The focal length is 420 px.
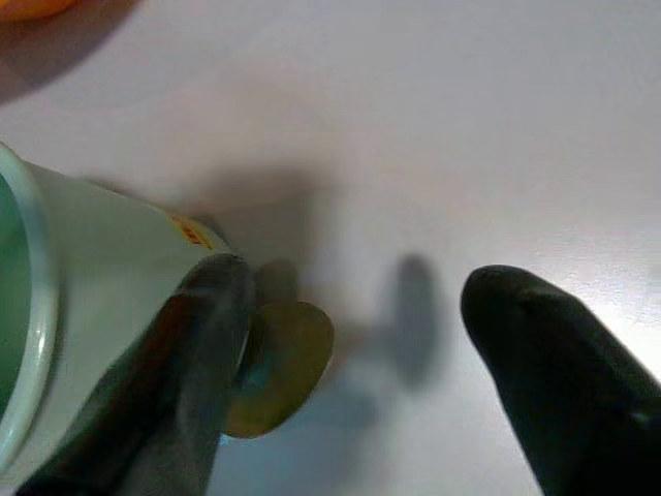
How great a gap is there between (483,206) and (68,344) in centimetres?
11.8

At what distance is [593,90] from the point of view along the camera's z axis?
0.132 metres

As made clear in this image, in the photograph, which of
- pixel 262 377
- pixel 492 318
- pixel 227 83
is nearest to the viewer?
pixel 492 318

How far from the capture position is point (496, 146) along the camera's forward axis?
13.6cm

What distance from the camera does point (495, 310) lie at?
3.35 inches

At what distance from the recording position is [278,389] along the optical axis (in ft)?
0.408

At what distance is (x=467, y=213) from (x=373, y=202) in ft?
0.102

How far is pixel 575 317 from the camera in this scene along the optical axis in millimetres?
69

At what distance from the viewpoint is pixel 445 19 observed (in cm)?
14.6

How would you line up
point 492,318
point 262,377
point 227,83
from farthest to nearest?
point 227,83
point 262,377
point 492,318

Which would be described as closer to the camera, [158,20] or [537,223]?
[537,223]

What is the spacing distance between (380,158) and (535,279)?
0.075m

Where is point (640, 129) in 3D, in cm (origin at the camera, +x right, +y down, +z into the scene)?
(9.5, -3.5, 12.8)

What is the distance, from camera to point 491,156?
13.6 centimetres

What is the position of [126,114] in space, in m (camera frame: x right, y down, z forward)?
(-0.083, -0.053, 0.170)

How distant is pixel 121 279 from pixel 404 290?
0.280 ft

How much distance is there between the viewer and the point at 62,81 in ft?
0.596

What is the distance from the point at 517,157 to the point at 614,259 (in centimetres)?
4.2

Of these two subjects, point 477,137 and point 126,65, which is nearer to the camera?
point 477,137

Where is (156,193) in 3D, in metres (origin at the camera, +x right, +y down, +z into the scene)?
(-0.069, -0.020, 0.165)

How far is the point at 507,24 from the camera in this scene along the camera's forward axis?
141 millimetres

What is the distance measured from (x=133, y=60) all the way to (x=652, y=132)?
0.623ft
